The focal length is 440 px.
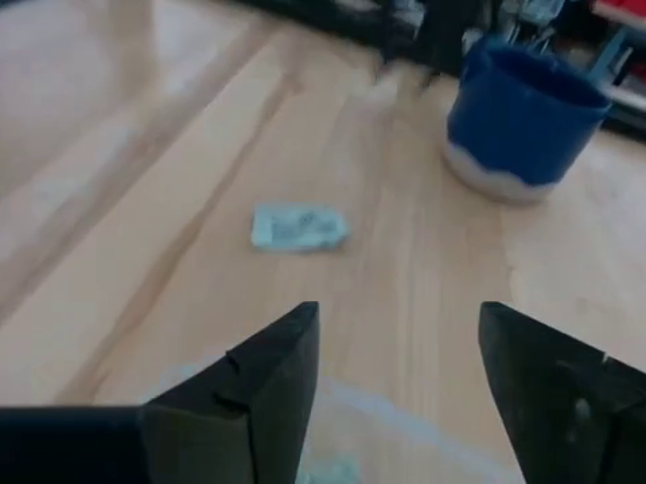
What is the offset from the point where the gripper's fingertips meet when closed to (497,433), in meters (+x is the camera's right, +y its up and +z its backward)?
(0.061, -0.068, -0.083)

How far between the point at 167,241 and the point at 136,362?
0.07 metres

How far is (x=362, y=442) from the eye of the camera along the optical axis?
17.7 centimetres

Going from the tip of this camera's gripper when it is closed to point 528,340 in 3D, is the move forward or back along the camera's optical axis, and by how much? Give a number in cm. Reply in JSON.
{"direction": "back", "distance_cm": 3.0}

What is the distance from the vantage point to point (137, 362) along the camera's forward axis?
18.3 centimetres

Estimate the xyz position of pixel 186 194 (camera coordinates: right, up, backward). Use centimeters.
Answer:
(-7.9, 2.8, -26.0)

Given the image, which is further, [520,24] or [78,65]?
[520,24]

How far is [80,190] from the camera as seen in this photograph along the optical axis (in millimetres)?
245

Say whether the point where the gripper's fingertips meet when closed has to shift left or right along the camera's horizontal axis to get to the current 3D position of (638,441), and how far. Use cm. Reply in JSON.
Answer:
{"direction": "right", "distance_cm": 2.0}

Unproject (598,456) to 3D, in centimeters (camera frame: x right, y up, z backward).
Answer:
(4.0, -3.1, -5.8)

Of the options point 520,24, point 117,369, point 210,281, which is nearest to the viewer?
point 117,369

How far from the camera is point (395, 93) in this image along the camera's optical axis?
1.409 feet

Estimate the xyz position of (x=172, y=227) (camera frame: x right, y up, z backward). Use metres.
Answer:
(-0.080, 0.008, -0.239)

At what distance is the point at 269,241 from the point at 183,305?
0.200 ft

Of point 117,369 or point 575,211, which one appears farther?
point 575,211

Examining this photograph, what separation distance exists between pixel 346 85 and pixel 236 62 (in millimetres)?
103

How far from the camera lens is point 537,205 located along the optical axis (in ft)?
1.11

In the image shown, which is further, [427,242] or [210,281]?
[427,242]

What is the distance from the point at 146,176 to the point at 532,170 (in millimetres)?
261

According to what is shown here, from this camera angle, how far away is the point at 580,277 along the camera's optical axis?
0.28 m

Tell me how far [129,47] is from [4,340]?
0.28 m

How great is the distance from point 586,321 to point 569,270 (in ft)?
0.15

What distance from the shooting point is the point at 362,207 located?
286 millimetres

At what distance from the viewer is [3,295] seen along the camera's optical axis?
0.19 meters

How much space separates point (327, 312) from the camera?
0.22 m

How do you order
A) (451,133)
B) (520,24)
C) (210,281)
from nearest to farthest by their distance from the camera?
(210,281)
(451,133)
(520,24)

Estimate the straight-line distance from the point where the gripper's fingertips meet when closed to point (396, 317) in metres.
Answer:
0.12
